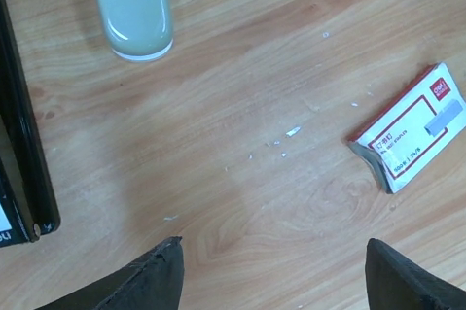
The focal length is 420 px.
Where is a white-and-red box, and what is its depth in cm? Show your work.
Pixel: (399, 140)
Edge pixels: (371, 166), (458, 89)
Apparent span = sqrt((458 - 371)**2 + (166 - 89)**2) = 116 px
True span ~ 6.6 cm
Depth = focal length * true span / apparent span = 420 * 6.6 / 116 = 23.9 cm
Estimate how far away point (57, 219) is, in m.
0.201
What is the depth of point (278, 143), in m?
0.226
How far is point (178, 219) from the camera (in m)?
0.218
